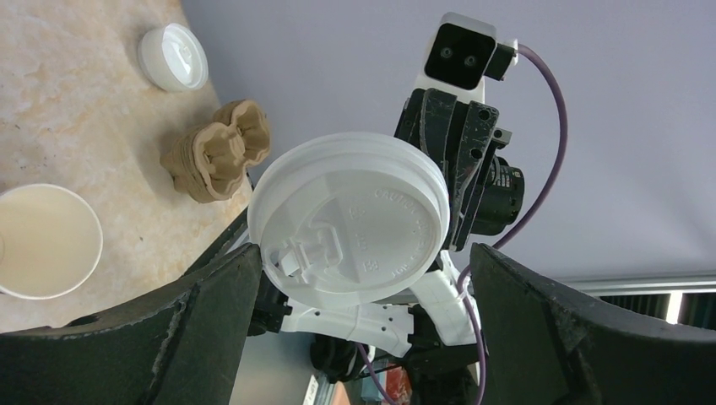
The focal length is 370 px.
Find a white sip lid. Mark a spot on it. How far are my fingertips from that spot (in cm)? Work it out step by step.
Where the fingertips would meet: at (364, 250), depth ≈ 14.9 cm
White sip lid: at (349, 207), depth ≈ 14.5 cm
Forward = object depth − fingertip depth = 14.5 − 14.9 = -0.4 cm
Right of the fingertips ≈ -0.6 cm
Down from the fingertips ≈ -1.8 cm
Total distance = √(forward² + right² + down²) = √((-0.4)² + (-0.6)² + (-1.8)²) = 1.9 cm
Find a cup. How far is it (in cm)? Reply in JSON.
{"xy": [51, 229], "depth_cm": 32.8}
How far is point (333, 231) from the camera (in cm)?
15.0
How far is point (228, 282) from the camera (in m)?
0.111
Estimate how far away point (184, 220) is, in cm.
56.7
